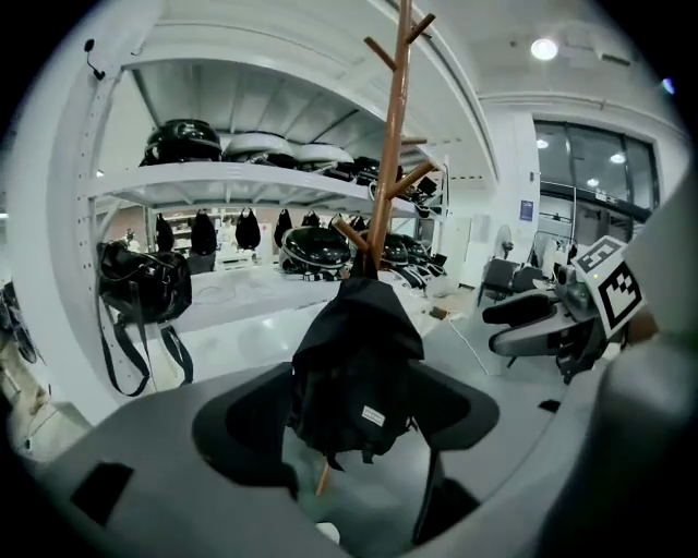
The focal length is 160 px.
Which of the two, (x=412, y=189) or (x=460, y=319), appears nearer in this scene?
(x=412, y=189)

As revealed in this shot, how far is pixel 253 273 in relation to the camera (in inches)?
31.79

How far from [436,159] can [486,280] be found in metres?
2.002

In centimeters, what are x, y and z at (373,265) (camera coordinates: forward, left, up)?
(29.9, -4.4, 2.7)

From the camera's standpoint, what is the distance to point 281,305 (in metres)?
0.566

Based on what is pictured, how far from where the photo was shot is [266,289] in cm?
61.8

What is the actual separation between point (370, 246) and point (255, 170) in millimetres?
423

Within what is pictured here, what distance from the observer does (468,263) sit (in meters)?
3.764

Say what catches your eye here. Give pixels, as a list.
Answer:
- backpack [354, 372]

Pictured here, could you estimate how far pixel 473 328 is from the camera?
5.938 ft

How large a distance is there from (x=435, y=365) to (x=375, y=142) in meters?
1.790

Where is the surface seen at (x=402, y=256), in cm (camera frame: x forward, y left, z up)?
(105.5, -35.2, 15.5)

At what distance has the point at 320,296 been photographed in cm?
66.7

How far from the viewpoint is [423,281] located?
41.35 inches

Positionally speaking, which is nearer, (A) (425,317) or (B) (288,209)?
(B) (288,209)

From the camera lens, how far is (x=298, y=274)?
794mm

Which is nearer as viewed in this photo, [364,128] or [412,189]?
[364,128]

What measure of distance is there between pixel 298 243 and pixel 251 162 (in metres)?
0.426
